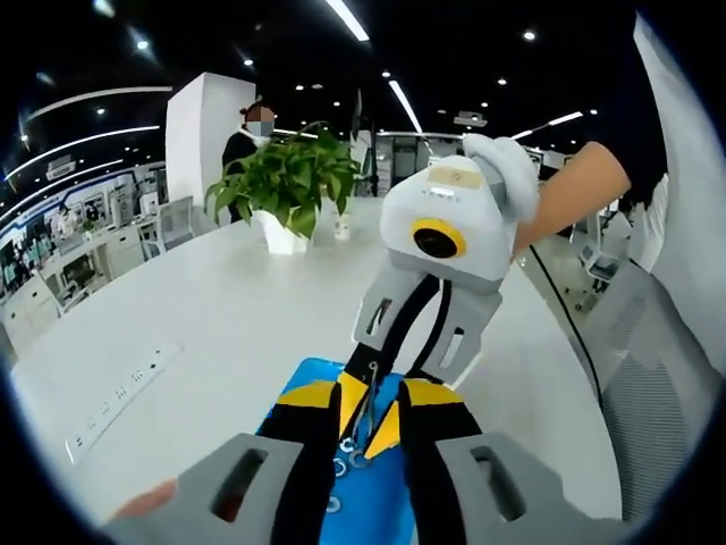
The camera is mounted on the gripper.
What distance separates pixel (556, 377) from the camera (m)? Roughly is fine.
0.22
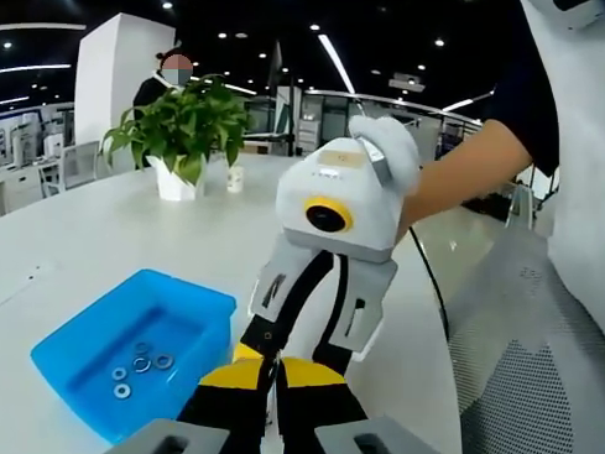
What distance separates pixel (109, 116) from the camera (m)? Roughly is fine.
2.22
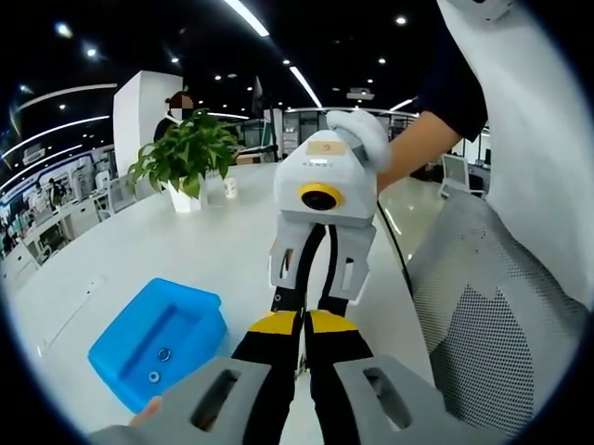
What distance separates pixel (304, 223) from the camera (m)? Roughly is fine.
0.17
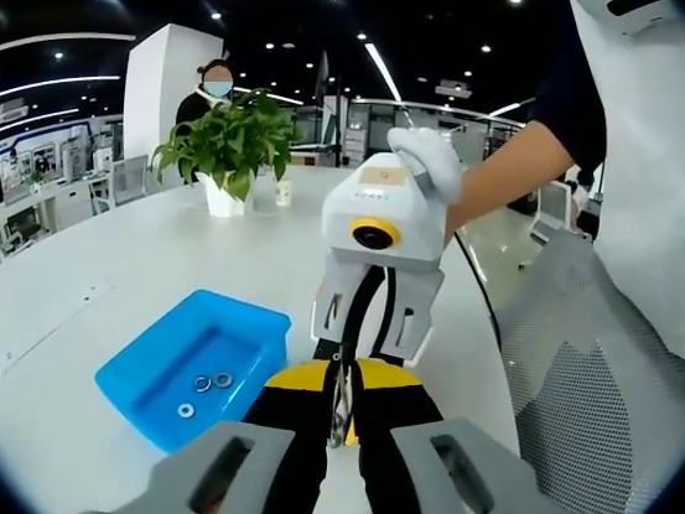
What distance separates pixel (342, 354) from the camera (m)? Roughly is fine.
0.17
